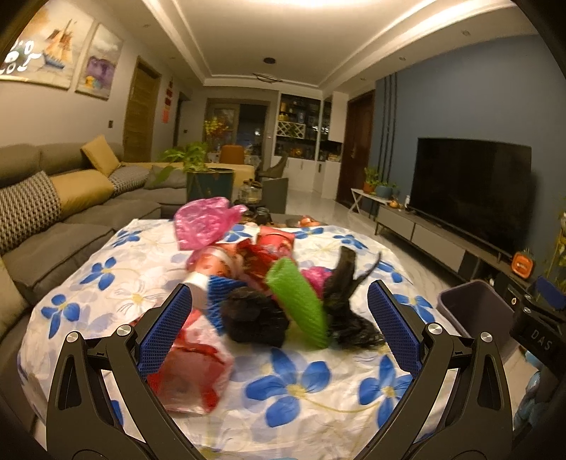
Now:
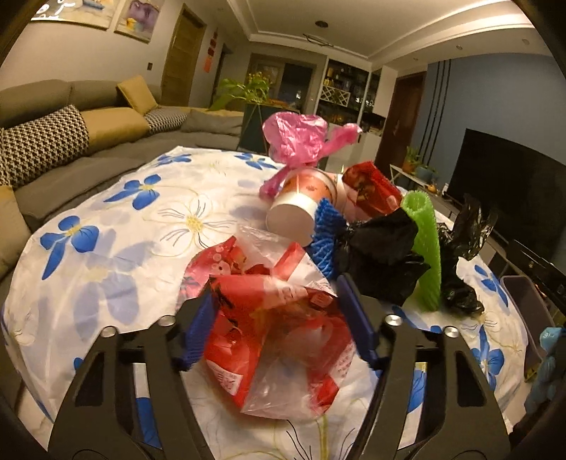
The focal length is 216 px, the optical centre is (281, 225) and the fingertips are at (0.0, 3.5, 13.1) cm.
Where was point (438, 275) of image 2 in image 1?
[313, 322]
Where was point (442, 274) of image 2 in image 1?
[331, 316]
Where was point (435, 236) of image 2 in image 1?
[297, 294]
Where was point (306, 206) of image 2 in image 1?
[200, 283]
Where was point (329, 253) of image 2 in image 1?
[220, 313]
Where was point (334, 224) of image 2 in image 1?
[226, 291]
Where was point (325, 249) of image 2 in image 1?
[218, 311]
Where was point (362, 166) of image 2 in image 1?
[244, 242]
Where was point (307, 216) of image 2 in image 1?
[200, 290]
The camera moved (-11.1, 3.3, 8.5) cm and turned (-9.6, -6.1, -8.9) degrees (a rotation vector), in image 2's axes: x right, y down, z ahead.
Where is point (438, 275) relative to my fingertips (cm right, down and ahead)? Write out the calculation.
In image 1: (313, 322)
Lens distortion: too large to triangulate
Depth by eye ~ 17.5 cm
Right of the camera ~ 16.2 cm
Down from the camera ~ 5.1 cm
Offset = (right, down, depth) - fingertips = (16.2, 5.1, 17.5) - (0.0, 3.5, 13.1) = (16.2, 1.6, 4.4) cm
Is that point where the fingertips would close? no
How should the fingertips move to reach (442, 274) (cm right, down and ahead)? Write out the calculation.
In image 1: (331, 316)
Lens distortion: too large to triangulate
Depth by eye ~ 20.2 cm
Right of the camera ~ 19.4 cm
Down from the camera ~ 5.8 cm
Offset = (right, down, depth) - fingertips = (19.4, 5.8, 20.2) - (0.0, 3.5, 13.1) = (19.4, 2.3, 7.1) cm
Is that point where the fingertips would close? no
